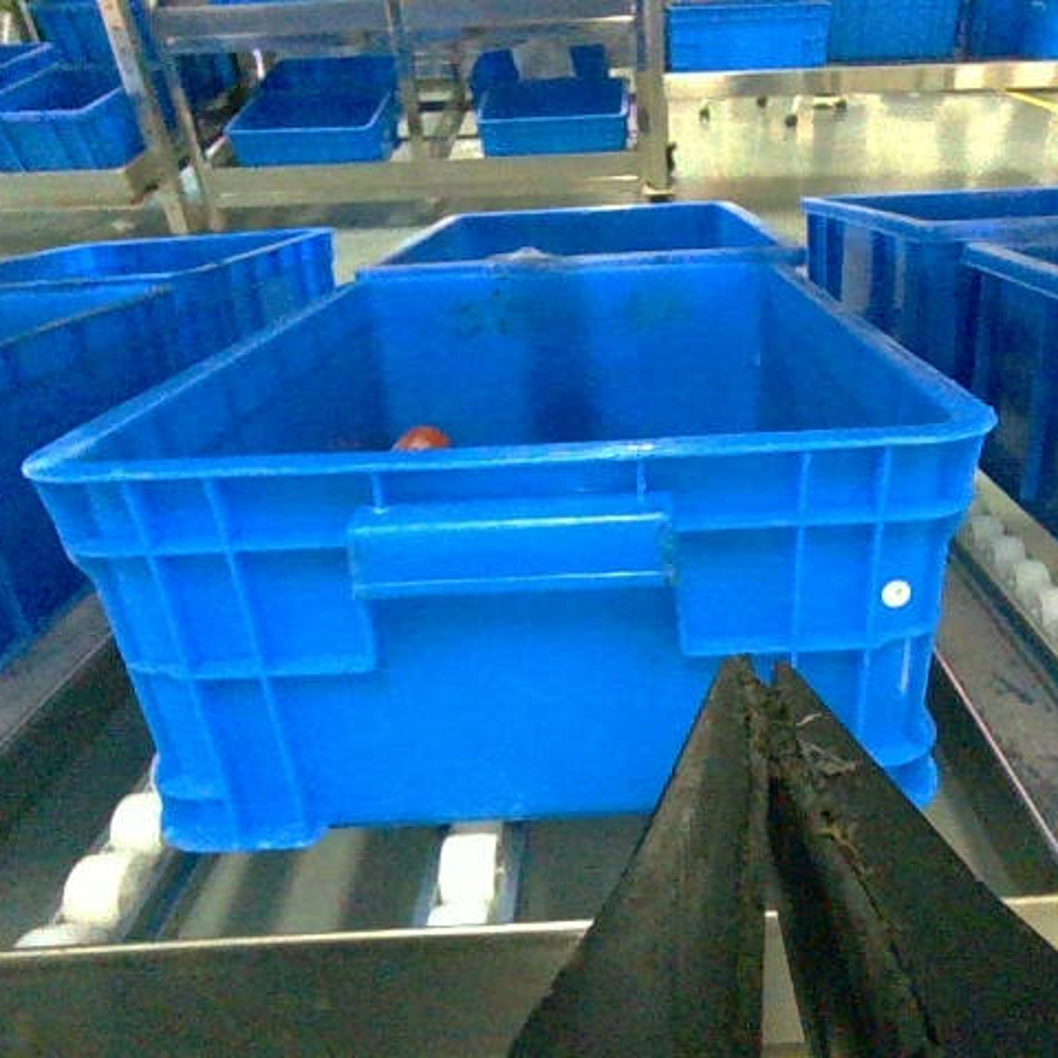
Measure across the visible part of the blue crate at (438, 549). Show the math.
Physical size ≈ 28.7 cm
Edge pixels: (94, 578), (963, 505)
Size in pixels = sqrt((963 - 94)^2 + (578 - 505)^2) = 872 px
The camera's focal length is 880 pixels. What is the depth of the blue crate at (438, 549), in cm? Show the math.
Depth = focal length * physical size / size in pixels = 880 * 28.7 / 872 = 29.0 cm
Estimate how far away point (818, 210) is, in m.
0.97
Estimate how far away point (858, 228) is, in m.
0.84
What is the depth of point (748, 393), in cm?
69.3
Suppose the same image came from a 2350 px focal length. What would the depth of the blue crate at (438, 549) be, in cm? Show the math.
Depth = focal length * physical size / size in pixels = 2350 * 28.7 / 872 = 77.3 cm
